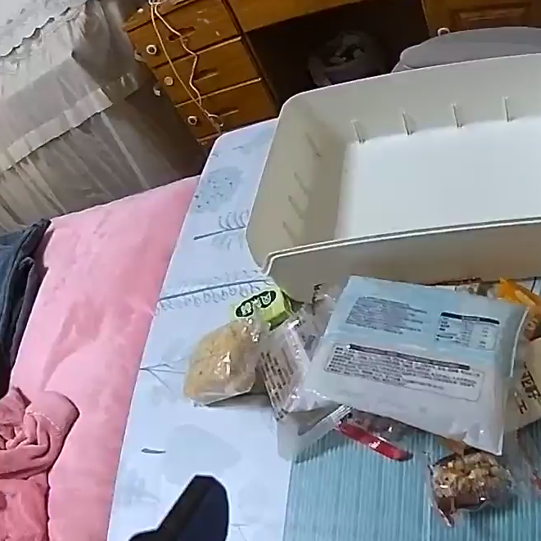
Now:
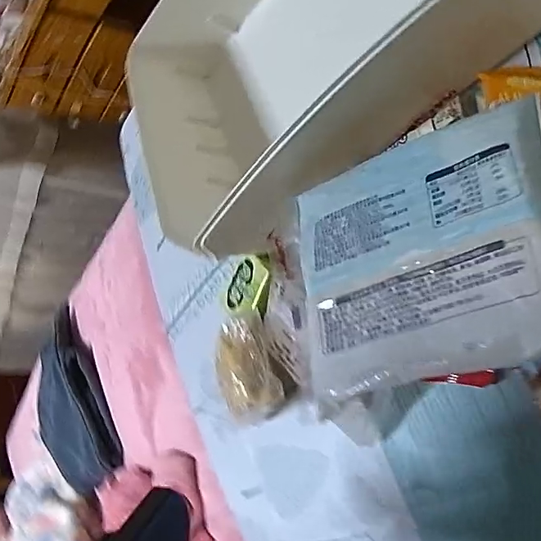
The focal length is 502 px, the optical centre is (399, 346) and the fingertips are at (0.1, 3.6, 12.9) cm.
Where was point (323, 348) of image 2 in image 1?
[326, 366]
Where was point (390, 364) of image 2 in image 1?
[369, 395]
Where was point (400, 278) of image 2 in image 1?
[399, 355]
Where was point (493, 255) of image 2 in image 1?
[460, 371]
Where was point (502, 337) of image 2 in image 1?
[444, 414]
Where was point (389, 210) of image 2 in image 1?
[411, 317]
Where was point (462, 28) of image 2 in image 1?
[508, 248]
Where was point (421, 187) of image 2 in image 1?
[437, 316]
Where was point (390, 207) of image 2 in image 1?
[413, 316]
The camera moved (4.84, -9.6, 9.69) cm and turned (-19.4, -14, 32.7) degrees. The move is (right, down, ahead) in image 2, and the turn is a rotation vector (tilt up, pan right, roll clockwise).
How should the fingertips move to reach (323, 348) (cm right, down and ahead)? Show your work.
Match in image 1: (326, 366)
Lens distortion: small
Without the rotation = (326, 366) rotated by (19.4, 14, -32.7) degrees = (417, 203)
Parallax in y = 203 - 348 = -145 px
Pixels from centre = 203 - 346 = -143 px
Depth = (focal length * move down - pixels from centre * move ahead) / parallax = (502 * (-9.6) - (-143) * 9.69) / (-145) = (-4819.2 - (-1385.67)) / (-145) = -3433.53 / (-145) = 23.7 cm
Right of the camera = (x - centre x) * depth / focal length = (323 - 399) * 23.7 / 502 = -3.6 cm
Down from the camera = (y - centre y) * depth / focal length = (348 - 346) * 23.7 / 502 = 0.1 cm
From the fingertips = (right, down, depth) - fingertips = (-3.6, 0.1, 23.7) - (0.1, 3.6, 12.9) = (-3.7, -3.5, 10.8) cm
Between the fingers? no
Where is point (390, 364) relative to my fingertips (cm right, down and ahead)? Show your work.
Match in image 1: (369, 395)
Lens distortion: small
Without the rotation = (369, 395) rotated by (19.4, 14, -32.7) degrees = (471, 204)
Parallax in y = 204 - 364 = -160 px
Pixels from centre = 204 - 346 = -142 px
Depth = (focal length * move down - pixels from centre * move ahead) / parallax = (502 * (-9.6) - (-142) * 9.69) / (-160) = (-4819.2 - (-1375.98)) / (-160) = -3443.22 / (-160) = 21.5 cm
Right of the camera = (x - centre x) * depth / focal length = (390 - 399) * 21.5 / 502 = -0.4 cm
Down from the camera = (y - centre y) * depth / focal length = (364 - 346) * 21.5 / 502 = 0.8 cm
From the fingertips = (right, down, depth) - fingertips = (-0.4, 0.8, 21.5) - (0.1, 3.6, 12.9) = (-0.5, -2.8, 8.6) cm
Between the fingers? no
